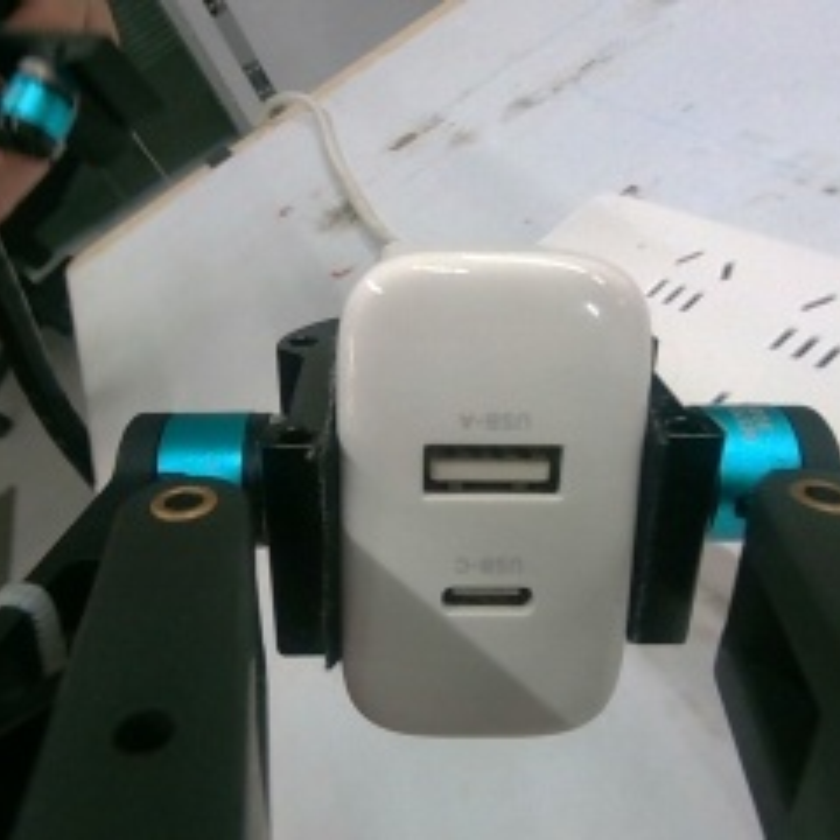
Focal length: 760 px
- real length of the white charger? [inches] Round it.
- I'd put the white charger at 2 in.
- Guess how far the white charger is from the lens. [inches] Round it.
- Around 3 in.
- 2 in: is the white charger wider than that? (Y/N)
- N
